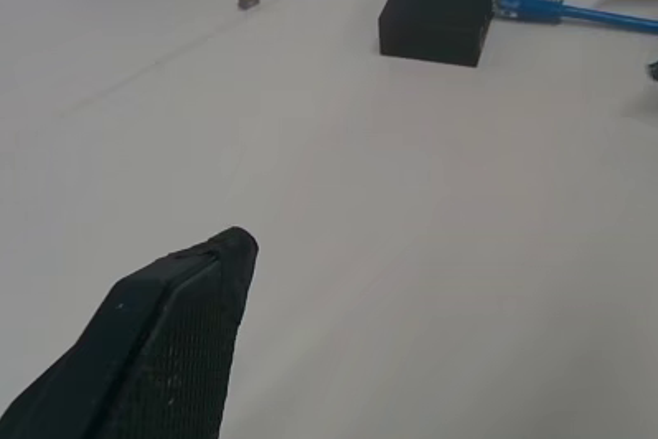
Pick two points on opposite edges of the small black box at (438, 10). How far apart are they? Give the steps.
Physical size ≈ 4.5 cm
Edge pixels: (386, 3), (491, 17)
Size in the image = sqrt((491 - 386)^2 + (17 - 3)^2) = 106 px
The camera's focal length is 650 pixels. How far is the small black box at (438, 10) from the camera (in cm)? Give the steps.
Depth = focal length * physical size / size in the image = 650 * 4.5 / 106 = 27.6 cm
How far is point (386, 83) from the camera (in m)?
0.260
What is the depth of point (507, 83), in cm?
26.0
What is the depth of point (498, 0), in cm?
28.6
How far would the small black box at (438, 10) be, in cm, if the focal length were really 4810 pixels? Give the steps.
Depth = focal length * physical size / size in the image = 4810 * 4.5 / 106 = 204.2 cm
